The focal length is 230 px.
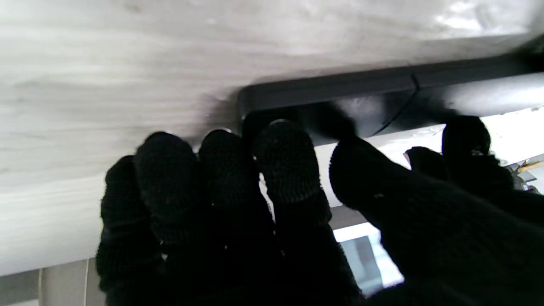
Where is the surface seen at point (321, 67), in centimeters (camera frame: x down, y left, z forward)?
(-2.6, -1.6, 7.0)

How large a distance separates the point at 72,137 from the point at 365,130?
0.101 meters

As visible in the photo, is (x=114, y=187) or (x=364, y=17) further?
(x=114, y=187)

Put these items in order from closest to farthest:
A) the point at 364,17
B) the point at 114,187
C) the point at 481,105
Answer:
the point at 364,17 < the point at 114,187 < the point at 481,105

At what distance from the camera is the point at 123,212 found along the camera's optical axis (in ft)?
0.256

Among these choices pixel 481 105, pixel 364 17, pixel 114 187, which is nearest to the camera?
pixel 364 17

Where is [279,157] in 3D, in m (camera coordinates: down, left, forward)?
(0.001, -0.003, 0.064)

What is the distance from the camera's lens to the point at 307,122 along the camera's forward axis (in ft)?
0.238

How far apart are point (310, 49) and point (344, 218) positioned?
0.525 metres

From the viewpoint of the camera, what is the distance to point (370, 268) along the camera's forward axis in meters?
0.509

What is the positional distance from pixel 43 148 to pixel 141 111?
3.7 cm

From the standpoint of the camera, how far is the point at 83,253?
29.3cm

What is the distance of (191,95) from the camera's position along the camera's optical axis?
68 mm

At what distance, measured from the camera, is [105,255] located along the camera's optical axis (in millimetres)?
78

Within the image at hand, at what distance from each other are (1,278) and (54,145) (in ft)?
1.359

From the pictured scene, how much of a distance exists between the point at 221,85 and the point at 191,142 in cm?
3.1

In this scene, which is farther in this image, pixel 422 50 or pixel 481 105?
pixel 481 105

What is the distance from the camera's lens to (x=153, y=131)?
0.080 m

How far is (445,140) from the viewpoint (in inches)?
4.63

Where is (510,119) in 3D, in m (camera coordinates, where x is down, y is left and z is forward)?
(-0.028, -0.197, 0.186)

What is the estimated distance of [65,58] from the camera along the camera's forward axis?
0.048 metres
